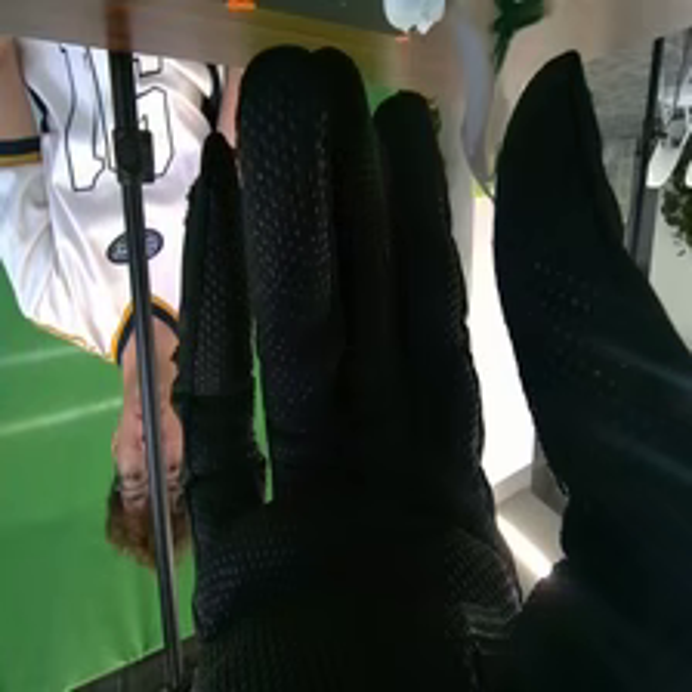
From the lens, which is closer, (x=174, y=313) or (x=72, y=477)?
(x=174, y=313)

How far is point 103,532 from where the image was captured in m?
1.120

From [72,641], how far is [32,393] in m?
0.479

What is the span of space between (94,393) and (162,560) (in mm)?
828

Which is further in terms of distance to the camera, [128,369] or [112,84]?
[128,369]

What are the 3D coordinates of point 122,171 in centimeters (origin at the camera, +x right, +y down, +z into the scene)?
(-23.3, -9.9, 35.5)

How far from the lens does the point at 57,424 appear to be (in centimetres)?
101.6

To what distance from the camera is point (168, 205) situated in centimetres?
71.2

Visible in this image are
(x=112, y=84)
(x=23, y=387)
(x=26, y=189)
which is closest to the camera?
(x=112, y=84)

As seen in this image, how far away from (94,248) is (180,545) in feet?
1.241

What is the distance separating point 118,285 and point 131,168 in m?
0.425

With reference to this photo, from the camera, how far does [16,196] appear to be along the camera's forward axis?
64.0cm

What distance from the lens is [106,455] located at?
42.89 inches

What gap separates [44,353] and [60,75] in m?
0.575

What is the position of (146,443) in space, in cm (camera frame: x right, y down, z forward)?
(-23.3, 6.5, 40.0)

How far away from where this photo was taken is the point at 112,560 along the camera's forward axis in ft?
3.756

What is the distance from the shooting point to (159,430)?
40.4 centimetres

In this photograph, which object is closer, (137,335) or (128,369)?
(137,335)

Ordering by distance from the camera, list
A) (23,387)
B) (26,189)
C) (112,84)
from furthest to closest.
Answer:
(23,387), (26,189), (112,84)

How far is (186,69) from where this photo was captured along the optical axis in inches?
27.30

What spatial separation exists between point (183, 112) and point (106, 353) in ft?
1.088

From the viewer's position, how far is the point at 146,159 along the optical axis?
364mm

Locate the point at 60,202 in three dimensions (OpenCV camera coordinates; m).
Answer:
(-0.541, -0.149, 0.647)
